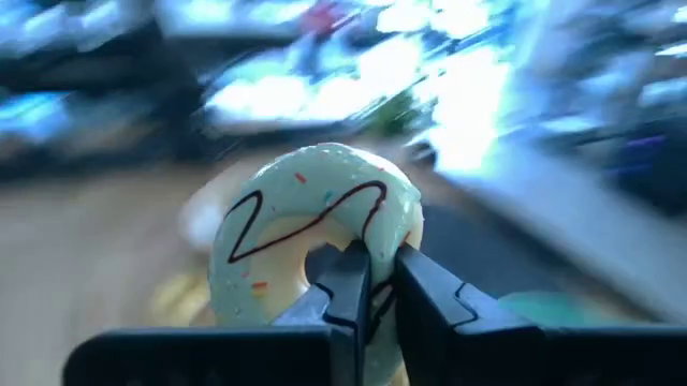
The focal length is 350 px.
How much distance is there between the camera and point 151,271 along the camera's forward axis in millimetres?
370

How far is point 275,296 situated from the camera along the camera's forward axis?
115 millimetres

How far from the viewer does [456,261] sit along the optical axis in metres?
0.417

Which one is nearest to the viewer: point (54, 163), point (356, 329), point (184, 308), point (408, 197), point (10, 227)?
point (356, 329)

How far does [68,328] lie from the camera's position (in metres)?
0.308

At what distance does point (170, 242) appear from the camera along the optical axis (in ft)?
1.346

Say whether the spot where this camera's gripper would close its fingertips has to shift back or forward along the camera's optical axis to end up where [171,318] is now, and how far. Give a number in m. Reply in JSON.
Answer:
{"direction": "forward", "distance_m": 0.210}

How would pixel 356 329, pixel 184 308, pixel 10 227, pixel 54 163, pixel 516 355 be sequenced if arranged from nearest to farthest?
1. pixel 516 355
2. pixel 356 329
3. pixel 184 308
4. pixel 10 227
5. pixel 54 163

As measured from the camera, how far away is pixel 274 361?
0.035m

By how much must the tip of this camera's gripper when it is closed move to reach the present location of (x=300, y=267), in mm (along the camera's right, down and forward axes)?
(-28, 7, 11)

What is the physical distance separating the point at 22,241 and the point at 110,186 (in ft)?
0.418

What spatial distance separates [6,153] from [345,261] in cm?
63.9

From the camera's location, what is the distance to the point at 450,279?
0.252ft

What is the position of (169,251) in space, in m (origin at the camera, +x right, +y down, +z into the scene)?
(-0.208, 0.066, 0.398)

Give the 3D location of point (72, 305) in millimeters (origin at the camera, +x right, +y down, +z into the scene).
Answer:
(-265, 106, 329)

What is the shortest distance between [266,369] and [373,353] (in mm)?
64

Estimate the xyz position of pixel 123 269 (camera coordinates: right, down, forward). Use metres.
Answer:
(-0.242, 0.081, 0.370)

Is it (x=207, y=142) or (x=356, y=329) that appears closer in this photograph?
(x=356, y=329)

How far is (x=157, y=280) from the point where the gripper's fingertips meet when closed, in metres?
0.335

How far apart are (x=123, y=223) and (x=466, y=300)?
478 mm

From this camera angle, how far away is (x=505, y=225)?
1.591 feet

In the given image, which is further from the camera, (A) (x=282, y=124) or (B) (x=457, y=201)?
(A) (x=282, y=124)

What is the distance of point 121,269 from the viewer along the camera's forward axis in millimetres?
370

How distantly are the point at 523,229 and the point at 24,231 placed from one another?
0.630m

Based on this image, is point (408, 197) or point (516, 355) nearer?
point (516, 355)

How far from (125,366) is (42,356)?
360 millimetres

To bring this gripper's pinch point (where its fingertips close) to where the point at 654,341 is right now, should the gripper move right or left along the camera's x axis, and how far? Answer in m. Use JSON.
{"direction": "right", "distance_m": 0.020}
